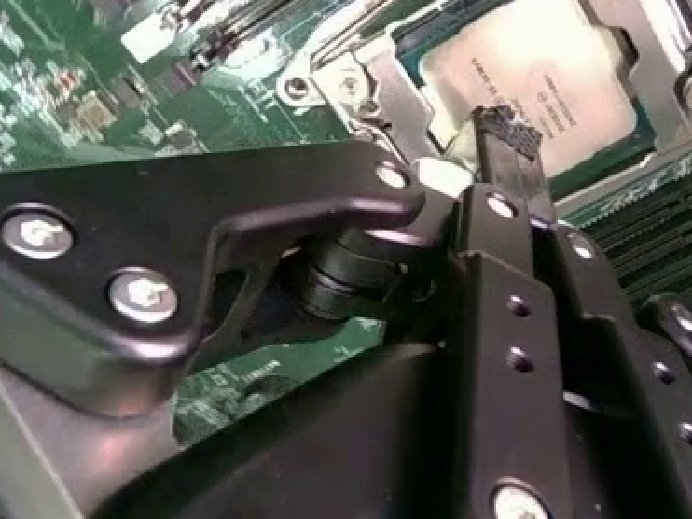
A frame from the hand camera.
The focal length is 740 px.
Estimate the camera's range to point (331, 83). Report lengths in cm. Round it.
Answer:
17
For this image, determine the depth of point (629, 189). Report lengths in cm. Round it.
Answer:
18
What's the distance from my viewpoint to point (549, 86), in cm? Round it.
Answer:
16
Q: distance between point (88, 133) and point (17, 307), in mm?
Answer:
126
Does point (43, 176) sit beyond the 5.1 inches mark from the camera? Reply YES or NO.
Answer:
NO
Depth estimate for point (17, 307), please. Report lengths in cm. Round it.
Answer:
7
